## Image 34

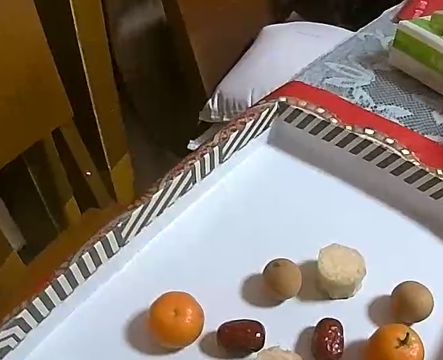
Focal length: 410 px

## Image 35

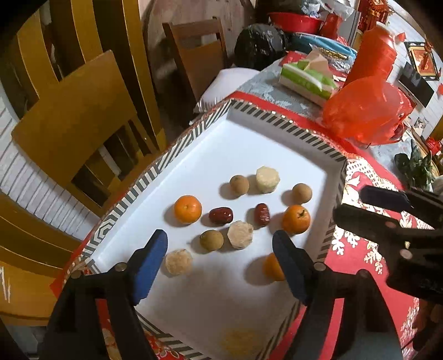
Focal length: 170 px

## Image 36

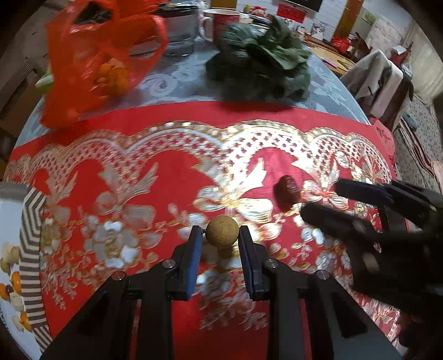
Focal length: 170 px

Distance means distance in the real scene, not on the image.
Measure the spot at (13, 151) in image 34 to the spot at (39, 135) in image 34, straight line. Estimated: 2.0 in.
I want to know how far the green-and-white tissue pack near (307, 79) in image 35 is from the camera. Depth: 12.8 in.
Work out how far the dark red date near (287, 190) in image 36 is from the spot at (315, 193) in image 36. Roughly 1.7 in.
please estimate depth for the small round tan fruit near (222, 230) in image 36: About 4.2 in.
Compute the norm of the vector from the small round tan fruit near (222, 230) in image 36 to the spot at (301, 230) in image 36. Roughly 3.4 in in a straight line.
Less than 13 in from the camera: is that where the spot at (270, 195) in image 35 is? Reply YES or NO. YES
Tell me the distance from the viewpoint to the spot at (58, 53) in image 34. The camera is 26.2 in from the spot at (58, 53) in image 34.
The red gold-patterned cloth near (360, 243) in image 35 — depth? I'd estimate 7.1 in.
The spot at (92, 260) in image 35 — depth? Its depth is about 5.7 in.
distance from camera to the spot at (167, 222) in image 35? Approximately 7.7 in.
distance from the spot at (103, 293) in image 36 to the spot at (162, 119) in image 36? ~7.2 in
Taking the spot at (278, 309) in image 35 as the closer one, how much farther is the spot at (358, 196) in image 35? Approximately 3.0 in.
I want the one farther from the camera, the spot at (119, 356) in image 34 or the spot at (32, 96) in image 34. The more distant is the spot at (32, 96) in image 34.
